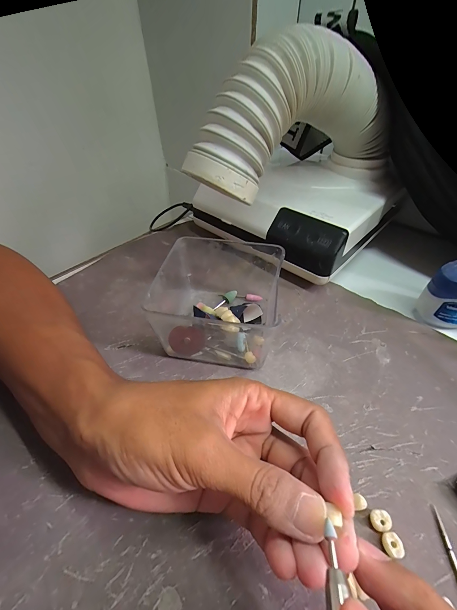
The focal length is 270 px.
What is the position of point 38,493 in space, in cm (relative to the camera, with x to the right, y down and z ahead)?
(-11.3, 11.2, 15.8)

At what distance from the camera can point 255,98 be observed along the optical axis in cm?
18.5

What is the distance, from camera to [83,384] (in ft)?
0.459

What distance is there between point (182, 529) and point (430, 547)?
133 millimetres

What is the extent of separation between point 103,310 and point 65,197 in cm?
22.0

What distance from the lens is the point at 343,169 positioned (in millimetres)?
321

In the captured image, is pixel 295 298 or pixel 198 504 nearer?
pixel 198 504

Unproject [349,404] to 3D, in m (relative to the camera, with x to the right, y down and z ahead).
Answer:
(0.090, 0.073, 0.198)

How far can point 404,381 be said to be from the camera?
0.691ft

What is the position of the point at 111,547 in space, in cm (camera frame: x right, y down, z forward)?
(-6.2, 13.0, 14.2)

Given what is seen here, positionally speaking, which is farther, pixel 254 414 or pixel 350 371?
pixel 350 371

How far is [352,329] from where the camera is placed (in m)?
0.246

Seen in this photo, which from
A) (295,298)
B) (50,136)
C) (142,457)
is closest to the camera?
(142,457)

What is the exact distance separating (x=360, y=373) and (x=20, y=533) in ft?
0.792

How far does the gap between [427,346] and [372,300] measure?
0.208 feet

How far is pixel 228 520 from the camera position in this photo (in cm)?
15.1

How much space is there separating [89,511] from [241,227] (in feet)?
0.888

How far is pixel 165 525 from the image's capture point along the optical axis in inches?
5.83

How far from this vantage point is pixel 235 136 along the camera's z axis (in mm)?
190

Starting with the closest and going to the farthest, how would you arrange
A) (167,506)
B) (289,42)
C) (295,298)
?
(167,506) < (289,42) < (295,298)

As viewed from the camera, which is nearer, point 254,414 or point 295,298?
point 254,414

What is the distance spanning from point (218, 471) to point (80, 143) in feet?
0.951

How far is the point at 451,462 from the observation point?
0.171 m
